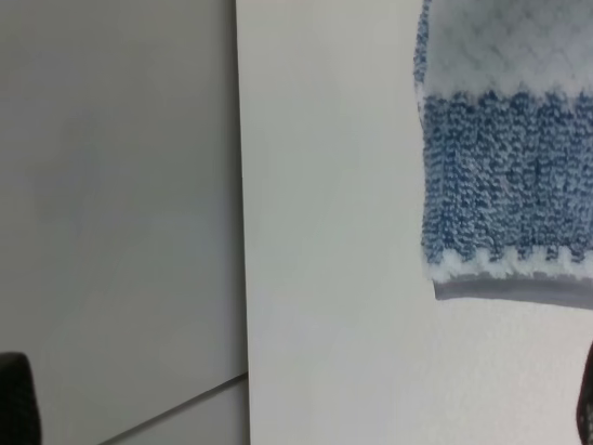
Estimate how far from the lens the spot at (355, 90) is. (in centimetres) Approximately 25.2 centimetres.
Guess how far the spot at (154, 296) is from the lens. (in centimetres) That's 29.1 centimetres.
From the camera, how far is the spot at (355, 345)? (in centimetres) About 28.0 centimetres.
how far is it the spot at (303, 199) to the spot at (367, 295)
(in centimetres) That's roughly 4.8 centimetres.
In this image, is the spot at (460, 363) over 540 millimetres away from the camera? no
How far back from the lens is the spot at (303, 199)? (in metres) About 0.281 metres.
